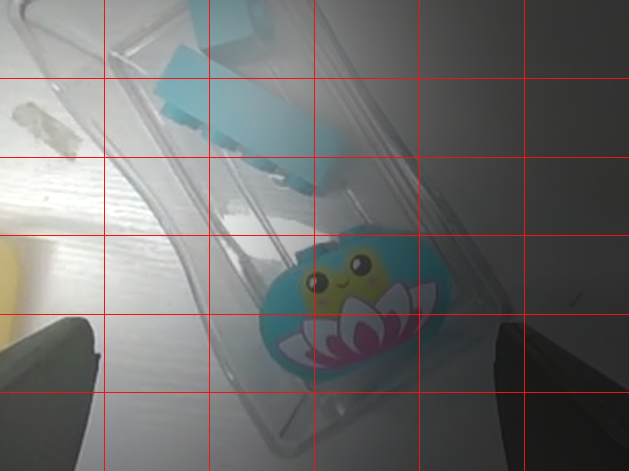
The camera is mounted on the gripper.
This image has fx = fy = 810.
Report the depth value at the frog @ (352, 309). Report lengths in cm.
approximately 25.8 cm
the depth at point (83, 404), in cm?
approximately 14.5 cm
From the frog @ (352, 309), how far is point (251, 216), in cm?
approximately 6.0 cm
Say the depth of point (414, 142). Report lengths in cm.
approximately 28.9 cm
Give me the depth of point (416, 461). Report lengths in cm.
approximately 28.9 cm
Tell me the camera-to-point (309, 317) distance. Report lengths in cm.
approximately 25.9 cm
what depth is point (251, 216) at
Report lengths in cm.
approximately 29.6 cm
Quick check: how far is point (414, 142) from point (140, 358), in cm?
approximately 12.8 cm
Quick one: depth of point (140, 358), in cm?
approximately 30.1 cm
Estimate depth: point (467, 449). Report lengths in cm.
approximately 28.6 cm
